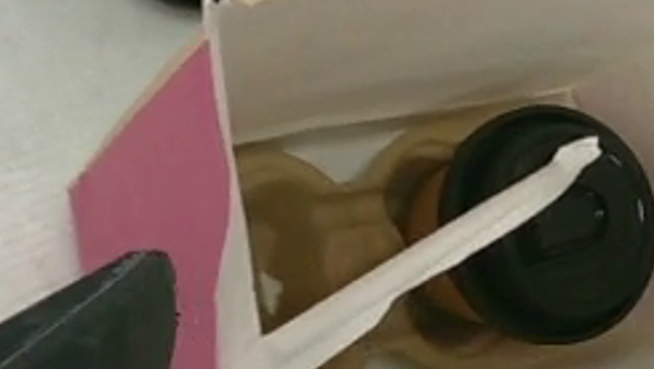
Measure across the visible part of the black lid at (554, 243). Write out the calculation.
Real span ≈ 8.6 cm
Edges: (526, 107), (574, 340)
Apparent span = sqrt((574 - 526)^2 + (340 - 107)^2) = 238 px
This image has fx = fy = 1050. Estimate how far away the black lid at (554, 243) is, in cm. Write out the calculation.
Depth = focal length * real span / apparent span = 1050 * 8.6 / 238 = 37.9 cm
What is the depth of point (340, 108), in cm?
40.1
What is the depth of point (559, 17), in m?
0.338
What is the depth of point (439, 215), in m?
0.376
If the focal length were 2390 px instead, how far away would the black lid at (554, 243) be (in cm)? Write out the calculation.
Depth = focal length * real span / apparent span = 2390 * 8.6 / 238 = 86.4 cm
